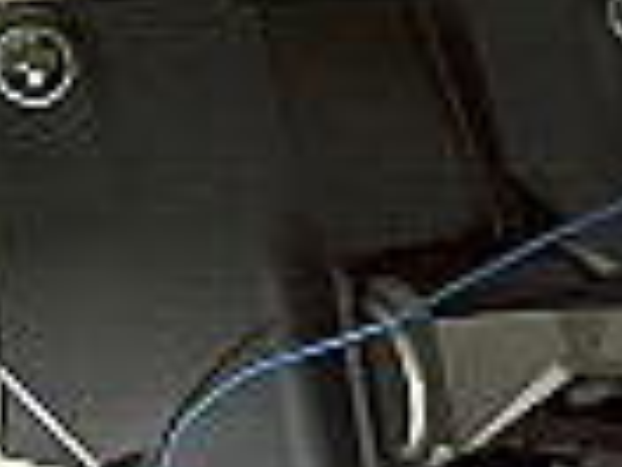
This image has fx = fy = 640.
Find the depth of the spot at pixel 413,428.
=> about 39.9 centimeters
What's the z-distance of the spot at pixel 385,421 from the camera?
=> about 41.5 centimeters
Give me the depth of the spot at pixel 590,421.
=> about 34.2 centimeters
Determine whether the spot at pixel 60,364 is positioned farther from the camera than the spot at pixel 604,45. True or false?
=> false
